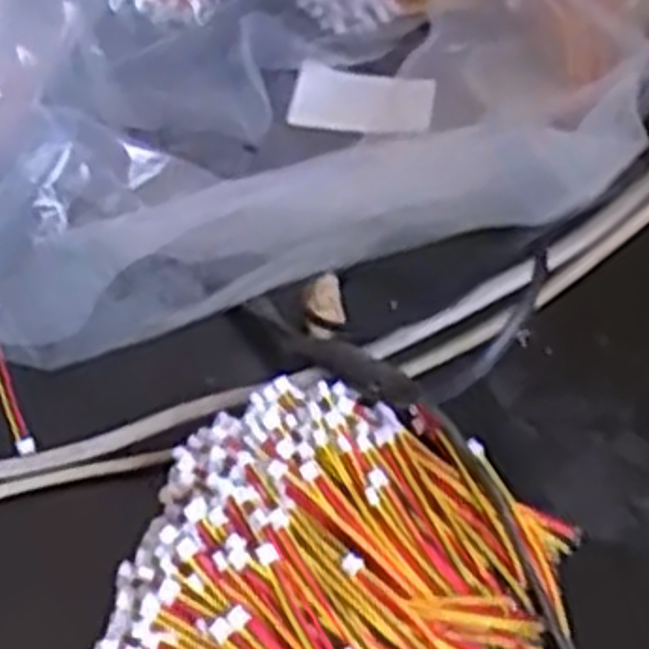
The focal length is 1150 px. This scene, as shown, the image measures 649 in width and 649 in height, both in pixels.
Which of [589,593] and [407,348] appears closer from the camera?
[589,593]

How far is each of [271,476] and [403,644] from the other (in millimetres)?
58

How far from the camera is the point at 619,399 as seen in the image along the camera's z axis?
398 mm

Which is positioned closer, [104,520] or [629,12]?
[104,520]

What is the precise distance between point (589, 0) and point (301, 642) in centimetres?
31.8

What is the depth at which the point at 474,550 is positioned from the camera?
1.145ft

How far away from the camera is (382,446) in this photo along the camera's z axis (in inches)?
14.12

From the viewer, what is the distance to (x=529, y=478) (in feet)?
1.236

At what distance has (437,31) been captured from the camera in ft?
1.652

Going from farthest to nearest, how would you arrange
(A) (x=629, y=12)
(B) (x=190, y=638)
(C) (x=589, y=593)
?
1. (A) (x=629, y=12)
2. (C) (x=589, y=593)
3. (B) (x=190, y=638)

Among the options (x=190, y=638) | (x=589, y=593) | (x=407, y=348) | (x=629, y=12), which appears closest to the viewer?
(x=190, y=638)

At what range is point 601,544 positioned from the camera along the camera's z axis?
363 millimetres

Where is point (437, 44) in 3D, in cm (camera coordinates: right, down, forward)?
(4.9, -12.3, 50.7)

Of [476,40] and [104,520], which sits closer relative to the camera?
[104,520]

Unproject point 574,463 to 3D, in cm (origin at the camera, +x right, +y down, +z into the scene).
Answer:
(7.9, 4.4, 38.2)

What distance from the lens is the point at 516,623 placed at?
332 millimetres

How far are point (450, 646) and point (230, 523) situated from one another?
6.8 cm

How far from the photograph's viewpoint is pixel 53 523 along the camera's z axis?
35.6 centimetres

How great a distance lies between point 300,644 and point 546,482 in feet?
0.354

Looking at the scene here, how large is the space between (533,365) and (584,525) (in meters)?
0.060

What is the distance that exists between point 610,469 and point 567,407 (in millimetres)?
25

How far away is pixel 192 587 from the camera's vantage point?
0.309m

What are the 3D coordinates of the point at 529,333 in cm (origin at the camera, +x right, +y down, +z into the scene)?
(7.0, 0.3, 41.1)
